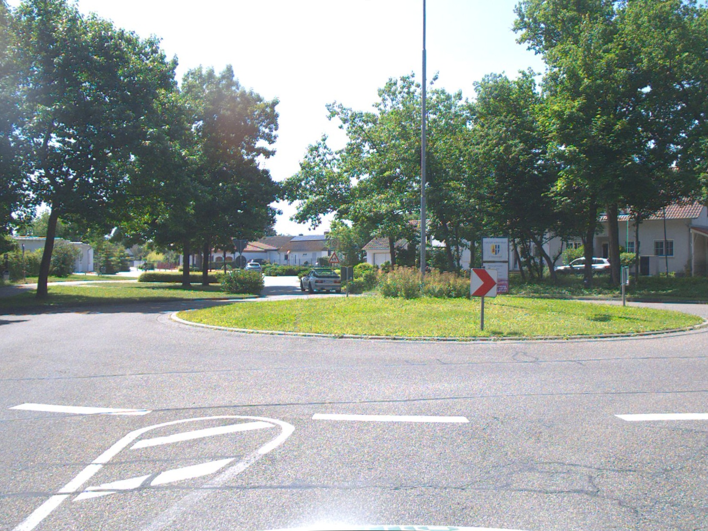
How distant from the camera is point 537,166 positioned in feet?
120

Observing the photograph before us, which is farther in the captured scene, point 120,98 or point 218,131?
point 218,131

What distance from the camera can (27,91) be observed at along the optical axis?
90.9 ft

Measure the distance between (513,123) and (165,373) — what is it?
29332 mm

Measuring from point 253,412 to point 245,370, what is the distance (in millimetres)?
2743

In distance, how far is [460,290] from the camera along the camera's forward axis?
1888 centimetres

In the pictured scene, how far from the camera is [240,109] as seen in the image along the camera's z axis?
4231 centimetres

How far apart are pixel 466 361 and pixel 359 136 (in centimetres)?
3699

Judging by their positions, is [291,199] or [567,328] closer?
[567,328]

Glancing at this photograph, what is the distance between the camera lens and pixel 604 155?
30.0 metres

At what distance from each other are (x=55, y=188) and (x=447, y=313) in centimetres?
1423

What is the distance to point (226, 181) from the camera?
42.2 metres

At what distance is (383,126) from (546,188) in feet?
38.6

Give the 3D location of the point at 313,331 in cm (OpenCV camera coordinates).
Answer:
(-78, 119, 1360)

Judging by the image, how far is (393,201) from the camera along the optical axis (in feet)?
120

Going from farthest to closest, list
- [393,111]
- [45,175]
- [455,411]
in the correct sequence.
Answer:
1. [393,111]
2. [45,175]
3. [455,411]

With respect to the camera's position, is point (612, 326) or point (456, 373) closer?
point (456, 373)

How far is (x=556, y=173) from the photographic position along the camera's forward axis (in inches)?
1373

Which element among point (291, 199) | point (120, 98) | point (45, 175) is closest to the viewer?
point (120, 98)

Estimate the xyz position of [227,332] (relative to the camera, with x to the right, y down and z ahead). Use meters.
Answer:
(-2.51, 1.27, 14.22)

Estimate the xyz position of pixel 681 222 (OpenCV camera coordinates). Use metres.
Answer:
(23.04, -2.91, 49.93)

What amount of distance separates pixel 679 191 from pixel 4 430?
33.4 m

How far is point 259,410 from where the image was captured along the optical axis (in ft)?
23.6
